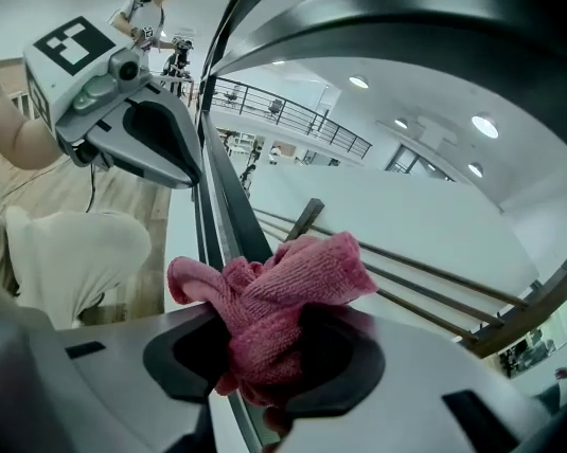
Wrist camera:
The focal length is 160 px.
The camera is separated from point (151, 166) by 10 centimetres.
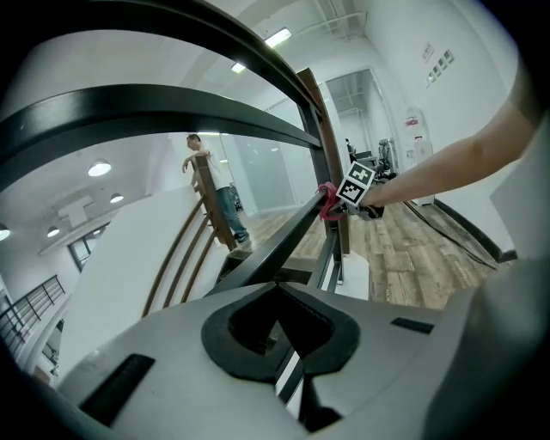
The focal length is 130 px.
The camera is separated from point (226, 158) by 311 centimetres.
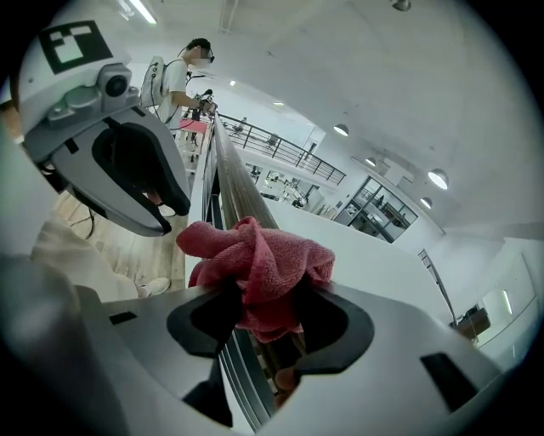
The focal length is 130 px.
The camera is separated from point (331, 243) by 168 centimetres.
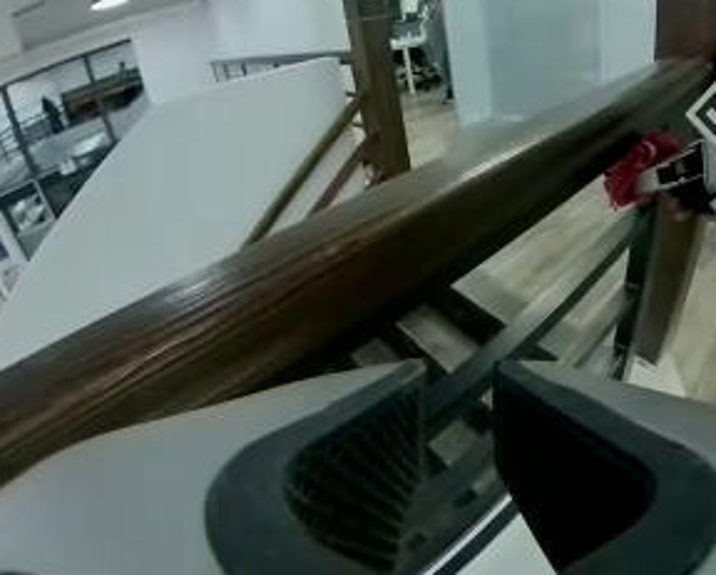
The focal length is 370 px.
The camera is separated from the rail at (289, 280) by 22 centimetres.
